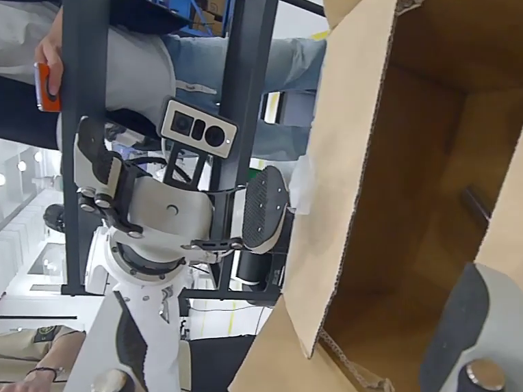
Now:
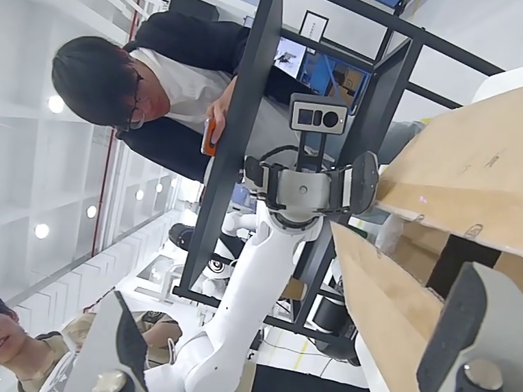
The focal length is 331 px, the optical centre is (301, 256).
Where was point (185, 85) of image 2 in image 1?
[2, 27]
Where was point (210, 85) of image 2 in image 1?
[35, 21]
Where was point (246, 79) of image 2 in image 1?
[76, 2]
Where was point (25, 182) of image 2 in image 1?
out of view
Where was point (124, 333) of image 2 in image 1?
on the gripper
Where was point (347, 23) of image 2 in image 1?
out of view
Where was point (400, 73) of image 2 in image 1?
out of view
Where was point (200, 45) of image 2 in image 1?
out of view
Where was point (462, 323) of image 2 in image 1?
on the gripper
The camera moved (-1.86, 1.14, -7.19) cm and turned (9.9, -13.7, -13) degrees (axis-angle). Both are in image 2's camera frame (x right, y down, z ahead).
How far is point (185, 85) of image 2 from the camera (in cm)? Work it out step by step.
In image 1: (2, 27)
Lens distortion: too large to triangulate
Depth ~ 86.8 cm
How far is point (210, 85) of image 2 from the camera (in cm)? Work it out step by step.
In image 1: (35, 21)
Lens distortion: too large to triangulate
Depth ~ 89.2 cm
